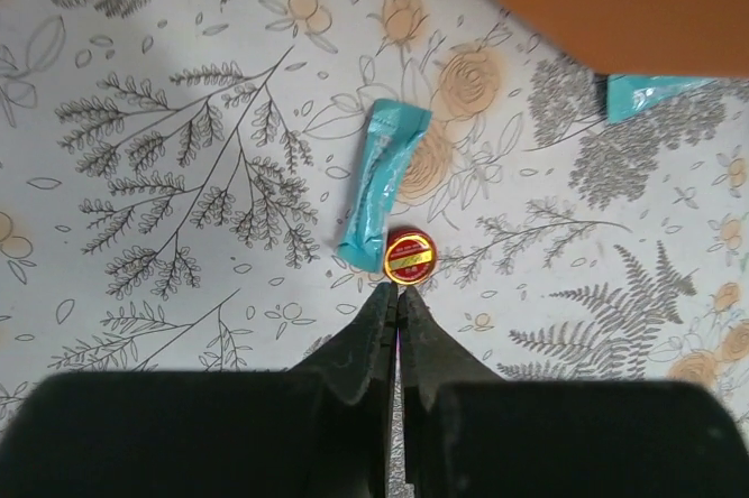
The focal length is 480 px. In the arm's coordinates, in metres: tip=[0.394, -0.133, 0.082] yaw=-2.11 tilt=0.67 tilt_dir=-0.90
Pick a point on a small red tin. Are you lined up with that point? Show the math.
Small red tin: at (412, 250)
Spot straight below the gripper: (359, 243)
Offset right in the picture ≈ 0.025 m
Offset up in the picture ≈ -0.006 m
Picture right, in the arm's axes = (cos(yaw), sin(yaw)) = (cos(-2.11), sin(-2.11)) = (-0.513, -0.858)
Picture up, in the arm's axes = (-sin(yaw), cos(yaw)) = (0.858, -0.513)
Move = offset right · picture right + offset up · picture up = 0.025 · (-0.513, -0.858) + (-0.006) · (0.858, -0.513) = (-0.018, -0.018) m
Target = tip + move = (0.394, -0.133) + (-0.018, -0.018) = (0.376, -0.151) m
Distance to move = √((-0.018)² + (-0.018)²) = 0.025 m
Lined up (within 0.02 m)? 0.025 ≥ 0.02, so no
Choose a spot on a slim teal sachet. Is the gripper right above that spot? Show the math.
Slim teal sachet: at (399, 122)
Spot straight below the gripper: (359, 243)
Offset right in the picture ≈ 0.017 m
Offset up in the picture ≈ 0.050 m
Picture right, in the arm's axes = (cos(yaw), sin(yaw)) = (cos(-2.11), sin(-2.11)) = (-0.513, -0.858)
Picture up, in the arm's axes = (-sin(yaw), cos(yaw)) = (0.858, -0.513)
Move = offset right · picture right + offset up · picture up = 0.017 · (-0.513, -0.858) + 0.050 · (0.858, -0.513) = (0.034, -0.040) m
Target = tip + move = (0.394, -0.133) + (0.034, -0.040) = (0.428, -0.173) m
Distance to move = √(0.034² + (-0.040)²) = 0.052 m
Lined up (within 0.02 m)? 0.052 ≥ 0.02, so no
